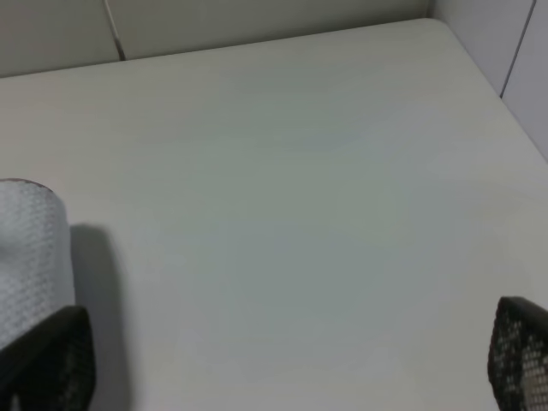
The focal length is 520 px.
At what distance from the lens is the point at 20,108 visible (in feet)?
1.954

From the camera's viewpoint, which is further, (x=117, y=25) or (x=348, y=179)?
(x=117, y=25)

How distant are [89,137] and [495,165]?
1.369 ft

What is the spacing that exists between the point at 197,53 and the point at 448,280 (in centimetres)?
41.5

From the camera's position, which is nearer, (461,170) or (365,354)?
(365,354)

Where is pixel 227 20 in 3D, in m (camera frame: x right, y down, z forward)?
(-0.061, -0.232, 0.653)

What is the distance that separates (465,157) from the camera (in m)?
0.523

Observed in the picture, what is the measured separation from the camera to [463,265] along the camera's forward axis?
1.445 ft

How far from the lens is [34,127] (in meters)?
0.573

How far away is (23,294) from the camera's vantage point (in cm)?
36.2

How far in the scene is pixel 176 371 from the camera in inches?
15.32

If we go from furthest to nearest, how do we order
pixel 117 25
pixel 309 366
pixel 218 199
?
pixel 117 25 > pixel 218 199 > pixel 309 366

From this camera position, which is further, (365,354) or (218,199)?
(218,199)

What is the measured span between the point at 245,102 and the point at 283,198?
151 millimetres

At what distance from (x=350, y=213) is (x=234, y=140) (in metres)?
0.153

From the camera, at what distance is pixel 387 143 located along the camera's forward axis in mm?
540

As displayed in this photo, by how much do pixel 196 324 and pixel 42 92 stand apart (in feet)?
1.211

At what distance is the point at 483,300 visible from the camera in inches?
16.46

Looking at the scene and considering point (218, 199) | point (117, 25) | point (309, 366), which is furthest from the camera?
point (117, 25)

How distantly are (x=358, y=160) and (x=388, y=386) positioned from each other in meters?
0.230

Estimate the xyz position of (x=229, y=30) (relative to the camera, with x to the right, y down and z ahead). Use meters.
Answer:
(-0.058, -0.224, 0.663)

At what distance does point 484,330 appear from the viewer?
1.316 ft

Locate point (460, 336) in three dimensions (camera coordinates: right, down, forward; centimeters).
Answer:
(14.0, 9.8, 39.9)
